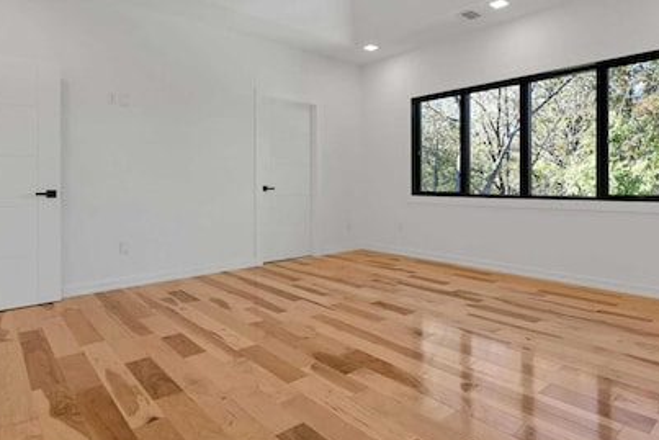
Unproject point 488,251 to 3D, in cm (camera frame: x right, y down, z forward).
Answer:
(186, 35, 499)

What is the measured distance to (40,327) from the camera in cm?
370

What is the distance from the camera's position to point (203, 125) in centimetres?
528

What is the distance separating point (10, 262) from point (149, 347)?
188 centimetres

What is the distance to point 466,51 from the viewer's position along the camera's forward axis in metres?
5.05

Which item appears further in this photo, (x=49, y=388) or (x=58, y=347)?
(x=58, y=347)

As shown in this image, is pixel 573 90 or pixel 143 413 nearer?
pixel 143 413

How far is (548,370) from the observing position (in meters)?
2.37

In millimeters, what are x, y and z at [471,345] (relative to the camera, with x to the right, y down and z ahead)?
(915, 789, 2796)

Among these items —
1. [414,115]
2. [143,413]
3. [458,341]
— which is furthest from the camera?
[414,115]

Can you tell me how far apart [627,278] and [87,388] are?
13.4 ft

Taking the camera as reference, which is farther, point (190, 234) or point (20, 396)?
point (190, 234)

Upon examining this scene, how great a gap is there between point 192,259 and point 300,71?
8.93ft

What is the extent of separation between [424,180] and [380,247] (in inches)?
48.0

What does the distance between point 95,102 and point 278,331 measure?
2990 millimetres

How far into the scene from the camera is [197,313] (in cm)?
384

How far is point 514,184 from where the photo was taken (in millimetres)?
4766

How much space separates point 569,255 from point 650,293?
30.7 inches

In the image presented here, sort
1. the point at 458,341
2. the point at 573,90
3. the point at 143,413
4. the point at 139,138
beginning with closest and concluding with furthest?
the point at 143,413
the point at 458,341
the point at 573,90
the point at 139,138

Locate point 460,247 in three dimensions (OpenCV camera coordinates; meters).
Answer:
(1.63, 0.33, 5.33)

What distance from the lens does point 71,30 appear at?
14.8 ft

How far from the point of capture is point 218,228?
5.48 m

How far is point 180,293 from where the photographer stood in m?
4.51
